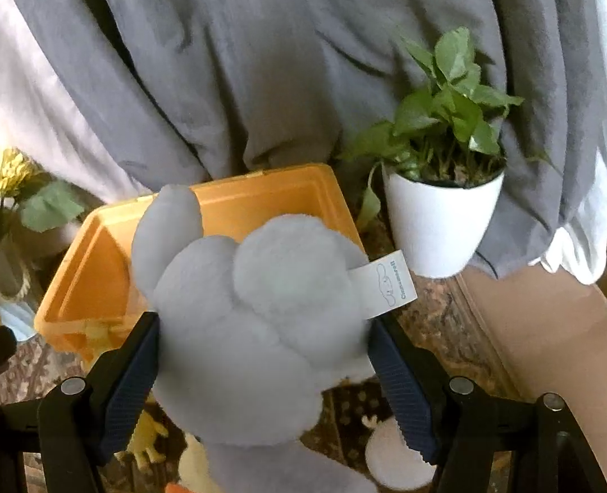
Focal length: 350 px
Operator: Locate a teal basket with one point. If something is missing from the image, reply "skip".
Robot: skip
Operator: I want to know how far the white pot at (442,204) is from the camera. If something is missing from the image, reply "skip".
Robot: 31.3 cm
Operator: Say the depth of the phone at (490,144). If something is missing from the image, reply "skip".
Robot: skip
